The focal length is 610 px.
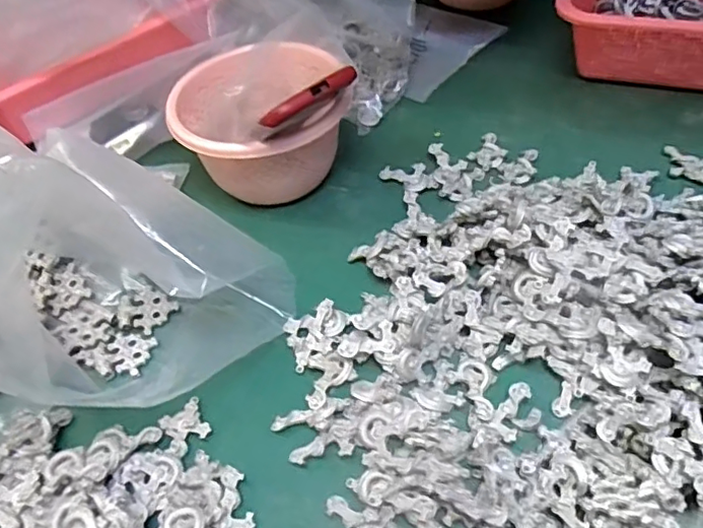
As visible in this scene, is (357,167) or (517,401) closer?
(517,401)

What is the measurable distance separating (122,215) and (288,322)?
0.146 meters

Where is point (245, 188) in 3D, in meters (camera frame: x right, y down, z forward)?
(-0.090, -0.064, 0.511)

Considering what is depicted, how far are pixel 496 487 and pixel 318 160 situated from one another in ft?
0.949

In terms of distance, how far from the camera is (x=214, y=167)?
50.6 centimetres

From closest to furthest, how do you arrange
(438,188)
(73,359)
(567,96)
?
1. (73,359)
2. (438,188)
3. (567,96)

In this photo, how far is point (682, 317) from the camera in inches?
14.71

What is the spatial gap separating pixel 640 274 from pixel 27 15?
0.547 m

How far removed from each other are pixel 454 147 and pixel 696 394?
0.930 feet

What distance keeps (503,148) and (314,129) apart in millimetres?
178

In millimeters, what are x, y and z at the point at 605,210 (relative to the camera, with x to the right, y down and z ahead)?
(177, -37, 429)

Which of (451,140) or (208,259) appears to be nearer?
(208,259)

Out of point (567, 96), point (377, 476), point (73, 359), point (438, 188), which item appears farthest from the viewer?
point (567, 96)

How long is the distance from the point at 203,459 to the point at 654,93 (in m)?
0.521

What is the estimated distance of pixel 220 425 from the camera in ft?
1.301

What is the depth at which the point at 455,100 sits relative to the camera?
0.612 meters

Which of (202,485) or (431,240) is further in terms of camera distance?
(431,240)

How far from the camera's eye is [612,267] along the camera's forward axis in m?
0.406

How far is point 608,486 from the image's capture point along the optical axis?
0.331m

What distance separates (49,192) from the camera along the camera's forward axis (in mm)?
307

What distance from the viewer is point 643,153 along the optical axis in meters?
0.529

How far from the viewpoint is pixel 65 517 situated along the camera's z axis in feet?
1.069

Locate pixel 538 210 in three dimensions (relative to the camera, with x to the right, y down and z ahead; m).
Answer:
(0.132, -0.038, 0.433)
